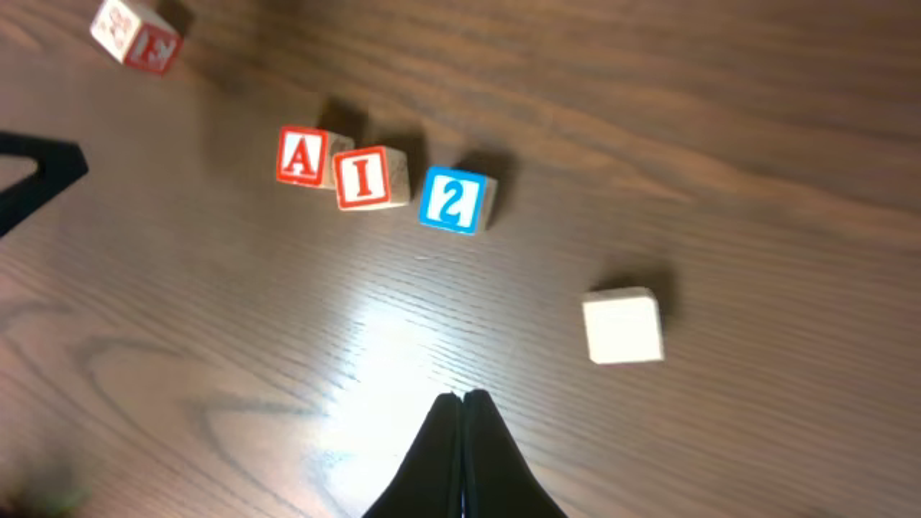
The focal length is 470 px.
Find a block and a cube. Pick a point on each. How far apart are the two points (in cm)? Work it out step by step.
Block: pixel (619, 310), depth ≈ 21.4 cm
Cube: pixel (371, 170), depth ≈ 24.0 cm
Gap in the image plane ≈ 13.7 cm
Depth gap = 24.0 − 21.4 = 2.6 cm
Distance = √(gap in the image plane² + depth gap²) = √(13.7² + 2.6²) = 13.9 cm
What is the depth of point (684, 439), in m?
0.239
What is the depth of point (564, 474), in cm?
25.7
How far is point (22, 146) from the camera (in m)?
0.195
